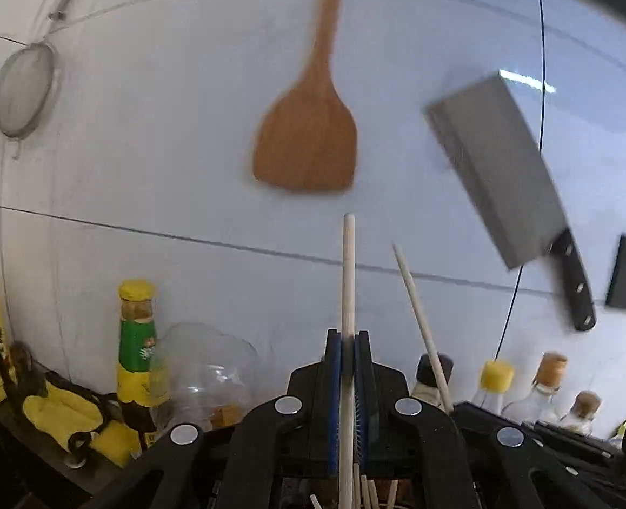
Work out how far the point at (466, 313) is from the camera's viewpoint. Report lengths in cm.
Approx. 30.7 centimetres.
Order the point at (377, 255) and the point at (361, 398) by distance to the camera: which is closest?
The point at (361, 398).
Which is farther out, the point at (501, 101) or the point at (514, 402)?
The point at (514, 402).
